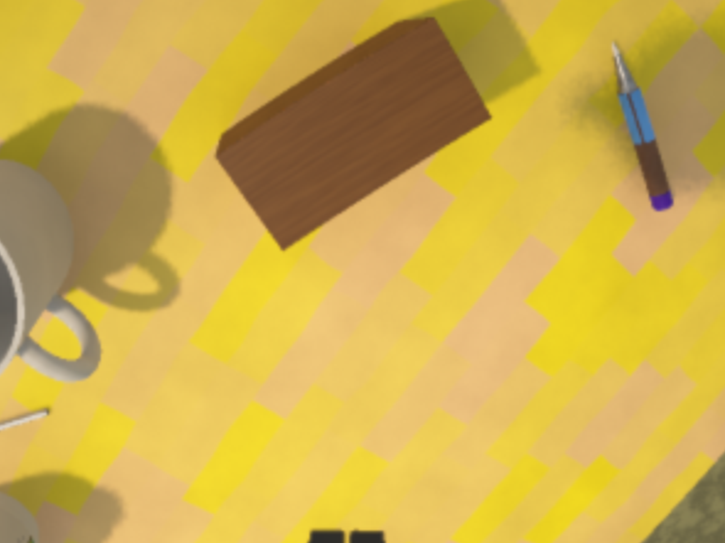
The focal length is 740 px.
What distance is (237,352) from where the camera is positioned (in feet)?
1.31

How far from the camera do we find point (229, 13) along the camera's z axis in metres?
0.35

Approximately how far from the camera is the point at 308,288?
396 mm

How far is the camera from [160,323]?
38.9cm

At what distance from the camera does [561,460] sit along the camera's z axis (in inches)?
18.03

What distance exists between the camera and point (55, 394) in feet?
1.28

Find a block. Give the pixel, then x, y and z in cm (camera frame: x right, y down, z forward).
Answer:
[350, 128], at (-0.5, -5.8, 29.8)

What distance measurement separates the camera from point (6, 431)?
1.287 feet

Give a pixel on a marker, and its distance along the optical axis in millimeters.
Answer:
(642, 136), 384 millimeters
